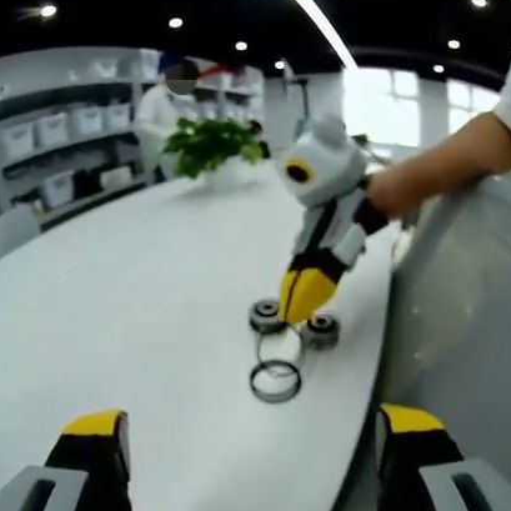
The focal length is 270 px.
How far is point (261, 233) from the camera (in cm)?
52.7
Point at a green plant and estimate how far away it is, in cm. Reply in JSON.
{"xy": [205, 144], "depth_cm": 79.7}
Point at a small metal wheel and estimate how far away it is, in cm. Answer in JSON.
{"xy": [264, 314], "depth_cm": 27.5}
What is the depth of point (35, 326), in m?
0.321
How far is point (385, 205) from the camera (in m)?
0.236
